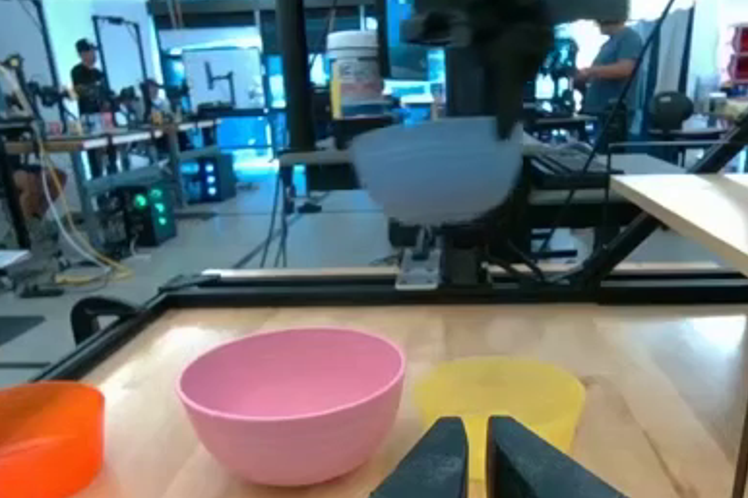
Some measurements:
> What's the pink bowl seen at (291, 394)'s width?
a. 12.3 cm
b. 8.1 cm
a
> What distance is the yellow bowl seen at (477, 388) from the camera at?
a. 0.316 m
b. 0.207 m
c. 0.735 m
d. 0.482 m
d
